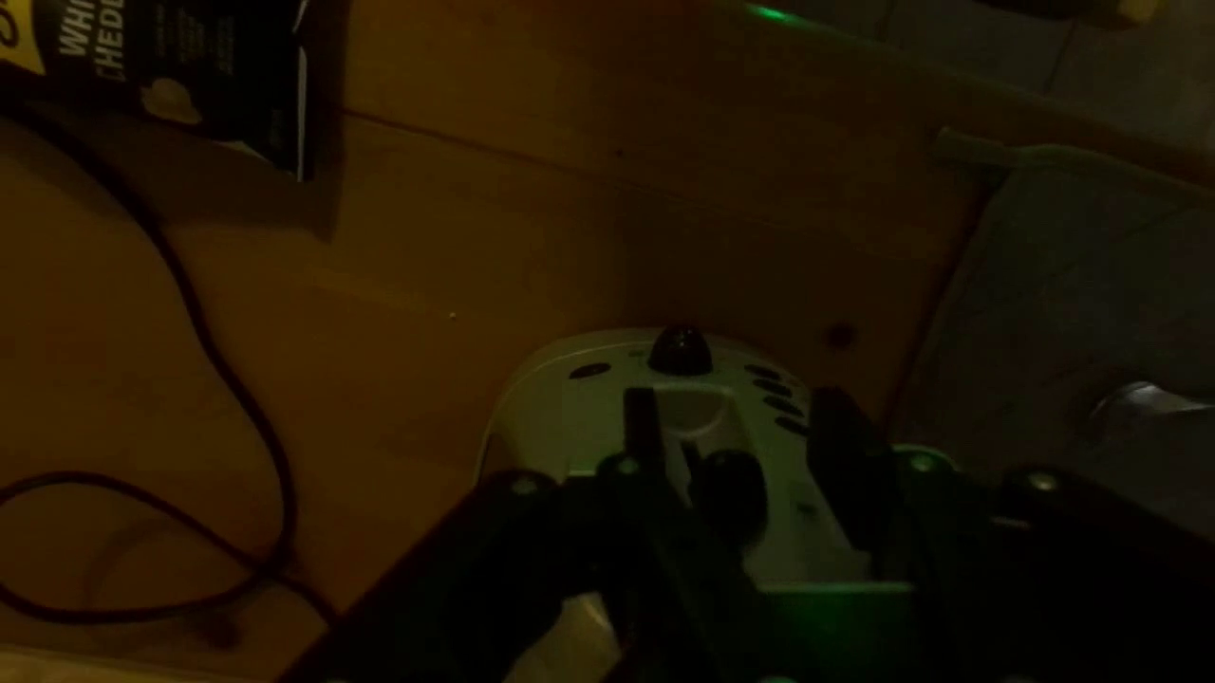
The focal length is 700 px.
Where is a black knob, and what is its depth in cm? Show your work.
Position in the image: (680, 350)
Edges: (651, 350), (710, 350)
Size in the image = 710 - 651 = 59 px
Real size ≈ 2.4 cm
Depth = focal length × real size / size in the image = 700 × 2.4 / 59 = 28.5 cm
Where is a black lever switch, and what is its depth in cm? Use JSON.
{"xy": [730, 497], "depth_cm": 20.3}
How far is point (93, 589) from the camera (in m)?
0.368
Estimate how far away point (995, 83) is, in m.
0.315
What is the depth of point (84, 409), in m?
0.337
